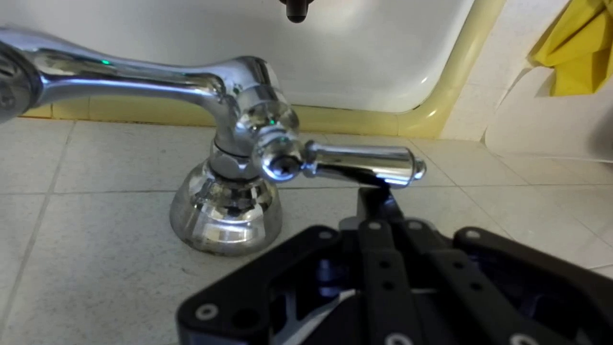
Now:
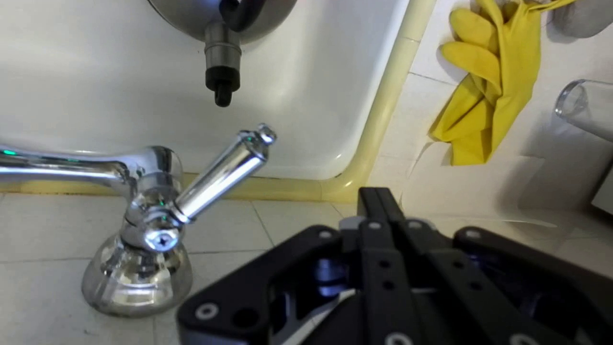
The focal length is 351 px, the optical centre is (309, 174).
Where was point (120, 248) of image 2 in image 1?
[211, 179]
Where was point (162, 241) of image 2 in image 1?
[284, 168]
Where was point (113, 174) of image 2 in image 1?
[207, 91]
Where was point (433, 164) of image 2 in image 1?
[527, 94]
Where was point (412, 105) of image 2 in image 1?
[515, 20]
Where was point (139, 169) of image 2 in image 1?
[235, 86]
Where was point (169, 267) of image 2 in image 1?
[261, 203]
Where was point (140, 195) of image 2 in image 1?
[244, 115]
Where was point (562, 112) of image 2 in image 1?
out of view
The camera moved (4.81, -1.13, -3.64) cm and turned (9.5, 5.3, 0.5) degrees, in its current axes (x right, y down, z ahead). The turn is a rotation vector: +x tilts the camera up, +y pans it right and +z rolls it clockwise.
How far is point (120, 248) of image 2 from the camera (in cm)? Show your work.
Match in image 1: (211, 179)
Lens distortion: small
Without the rotation = (211, 179) rotated by (-9.5, -5.3, -0.5) degrees = (173, 240)
Shift in x = 173 - 120 = 53 px
Pixels from centre = 173 - 309 = -136 px
Depth = (focal length * move right - pixels from centre * move ahead) / shift = (351 * 4.81 - (-136) * (-3.64)) / 53 = (1688.31 - 495.04) / 53 = 1193.27 / 53 = 22.5 cm
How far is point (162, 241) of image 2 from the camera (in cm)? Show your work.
Match in image 1: (284, 168)
Lens distortion: small
Without the rotation = (284, 168) rotated by (-9.5, -5.3, -0.5) degrees = (251, 227)
Shift in x = 251 - 162 = 89 px
Pixels from centre = 251 - 309 = -58 px
Depth = (focal length * move right - pixels from centre * move ahead) / shift = (351 * 4.81 - (-58) * (-3.64)) / 89 = (1688.31 - 211.12) / 89 = 1477.19 / 89 = 16.6 cm
